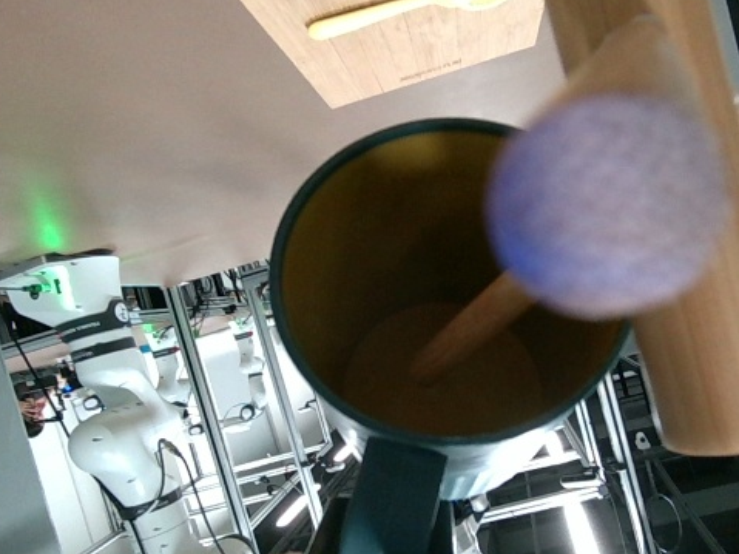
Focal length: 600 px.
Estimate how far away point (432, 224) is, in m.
0.174
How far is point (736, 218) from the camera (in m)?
0.091
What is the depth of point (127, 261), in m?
1.284
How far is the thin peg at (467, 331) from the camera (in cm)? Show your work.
Physical size ≈ 1.0 cm
Endpoints: (454, 317), (481, 346)
Size in the image = √((481 - 454)² + (346 - 317)²) = 40 px
Distance from the camera = focal length · physical size / size in the image = 600 · 1.0 / 40 = 15.0 cm
